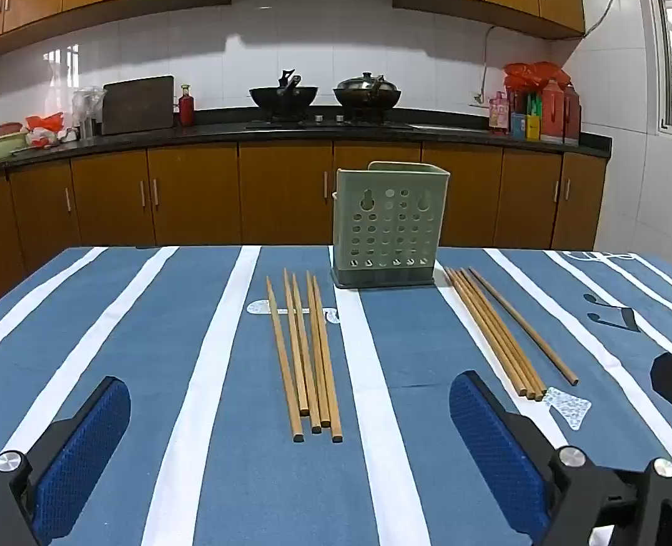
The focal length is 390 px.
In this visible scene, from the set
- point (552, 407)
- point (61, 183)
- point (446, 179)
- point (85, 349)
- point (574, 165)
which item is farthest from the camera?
point (574, 165)

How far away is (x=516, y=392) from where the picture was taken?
0.974 feet

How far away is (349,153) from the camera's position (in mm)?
1531

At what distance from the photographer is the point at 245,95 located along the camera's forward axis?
6.145 feet

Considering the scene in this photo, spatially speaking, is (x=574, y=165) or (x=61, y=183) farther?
(x=574, y=165)

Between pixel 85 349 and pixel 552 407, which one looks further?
pixel 85 349

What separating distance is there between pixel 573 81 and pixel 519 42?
42.0 centimetres

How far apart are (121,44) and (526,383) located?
2.33 meters

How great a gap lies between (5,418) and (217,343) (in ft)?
0.70

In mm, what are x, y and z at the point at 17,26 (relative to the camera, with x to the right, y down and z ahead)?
(-1597, -1295, 1151)

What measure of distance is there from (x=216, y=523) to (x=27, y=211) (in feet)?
6.12

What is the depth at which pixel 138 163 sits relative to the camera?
55.00 inches

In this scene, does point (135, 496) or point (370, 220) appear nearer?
point (135, 496)

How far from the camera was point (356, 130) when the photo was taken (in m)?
1.50

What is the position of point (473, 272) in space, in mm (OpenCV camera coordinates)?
(198, 0, 532)

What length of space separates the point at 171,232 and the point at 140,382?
54.70 inches

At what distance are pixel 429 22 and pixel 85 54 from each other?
1999 millimetres

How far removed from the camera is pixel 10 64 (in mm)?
1484

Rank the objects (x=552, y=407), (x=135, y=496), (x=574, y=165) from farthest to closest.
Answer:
(x=574, y=165) > (x=552, y=407) > (x=135, y=496)

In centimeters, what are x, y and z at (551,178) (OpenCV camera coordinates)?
(111.4, -46.6, 170.7)

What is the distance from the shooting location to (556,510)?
0.05 metres

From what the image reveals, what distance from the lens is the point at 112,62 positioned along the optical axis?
5.442 ft

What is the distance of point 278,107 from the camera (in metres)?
1.60
